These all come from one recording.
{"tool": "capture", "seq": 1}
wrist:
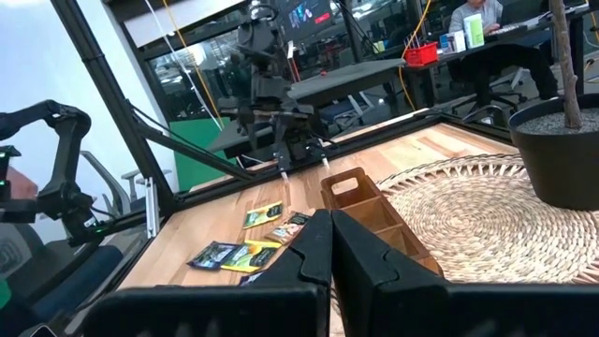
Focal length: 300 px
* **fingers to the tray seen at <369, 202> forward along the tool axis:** 262 millimetres
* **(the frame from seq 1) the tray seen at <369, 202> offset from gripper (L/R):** Right 71 millimetres
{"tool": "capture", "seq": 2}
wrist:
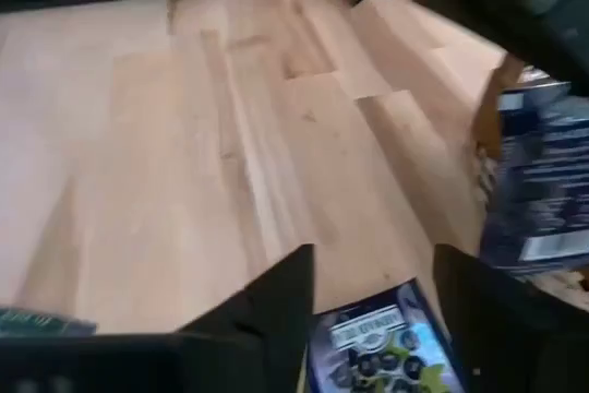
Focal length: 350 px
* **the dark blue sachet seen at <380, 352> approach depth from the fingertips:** 24 millimetres
